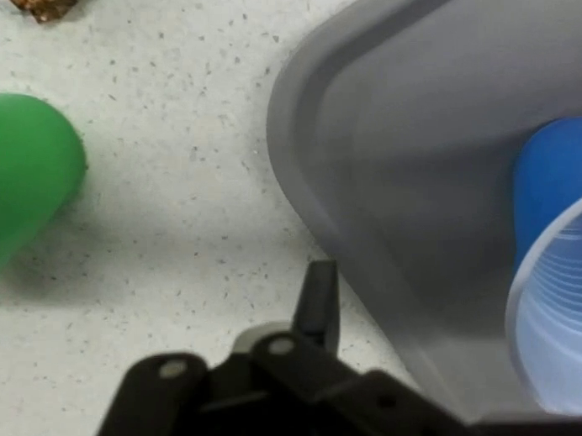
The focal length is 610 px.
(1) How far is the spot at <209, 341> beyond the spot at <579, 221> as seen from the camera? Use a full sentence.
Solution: Subtracting the depth of the spot at <579, 221> from that of the spot at <209, 341> gives 7.8 cm.
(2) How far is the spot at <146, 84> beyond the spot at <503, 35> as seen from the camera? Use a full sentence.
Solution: Subtracting the depth of the spot at <503, 35> from that of the spot at <146, 84> gives 4.3 cm.
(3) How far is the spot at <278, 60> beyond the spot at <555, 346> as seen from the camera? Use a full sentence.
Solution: Subtracting the depth of the spot at <555, 346> from that of the spot at <278, 60> gives 7.6 cm.
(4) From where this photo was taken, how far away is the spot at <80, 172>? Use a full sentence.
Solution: From the lens, the spot at <80, 172> is about 30.8 cm away.
